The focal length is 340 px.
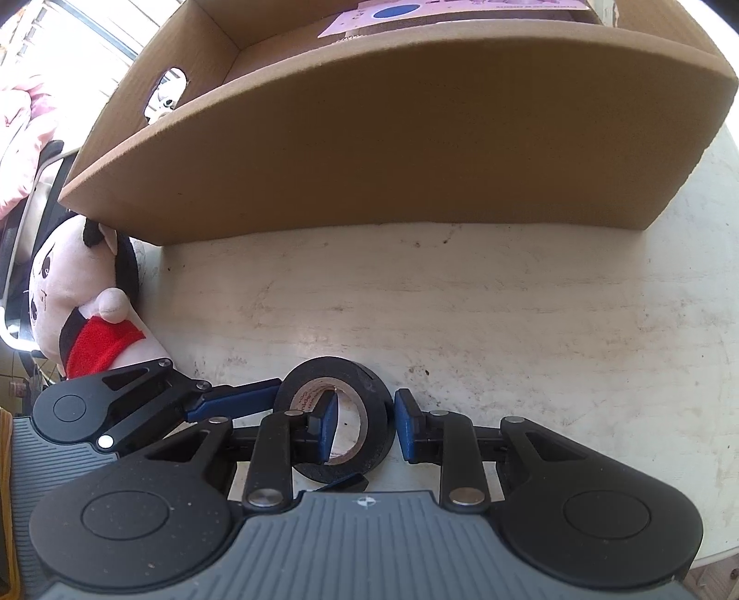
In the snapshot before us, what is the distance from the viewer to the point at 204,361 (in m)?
0.214

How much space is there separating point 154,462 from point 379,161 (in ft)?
0.402

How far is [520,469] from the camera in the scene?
2.70 inches

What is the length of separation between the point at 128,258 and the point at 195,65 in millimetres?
224

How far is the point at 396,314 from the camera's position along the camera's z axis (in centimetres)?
17.2

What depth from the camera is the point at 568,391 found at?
136mm

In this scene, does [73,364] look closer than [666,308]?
No

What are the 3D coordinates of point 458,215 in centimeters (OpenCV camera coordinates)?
(4.4, -5.1, 16.2)

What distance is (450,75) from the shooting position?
0.074 meters

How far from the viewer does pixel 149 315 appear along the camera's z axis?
24.7 cm

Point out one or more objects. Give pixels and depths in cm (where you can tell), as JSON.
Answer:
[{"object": "black tape roll", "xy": [297, 373]}, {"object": "pink card", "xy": [369, 14]}, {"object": "plush doll", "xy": [78, 295], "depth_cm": 18.7}, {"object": "cardboard box", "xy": [393, 138], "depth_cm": 10.8}]

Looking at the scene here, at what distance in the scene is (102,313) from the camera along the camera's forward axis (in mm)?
186

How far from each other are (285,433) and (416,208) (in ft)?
0.397

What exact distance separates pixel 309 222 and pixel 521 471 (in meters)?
0.169

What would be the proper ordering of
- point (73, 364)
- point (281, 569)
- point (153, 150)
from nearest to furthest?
point (281, 569) → point (153, 150) → point (73, 364)

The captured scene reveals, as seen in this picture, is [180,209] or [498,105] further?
[180,209]

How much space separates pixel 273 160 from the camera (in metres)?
0.130

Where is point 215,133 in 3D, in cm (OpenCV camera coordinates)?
(-5.9, -7.2, 11.1)
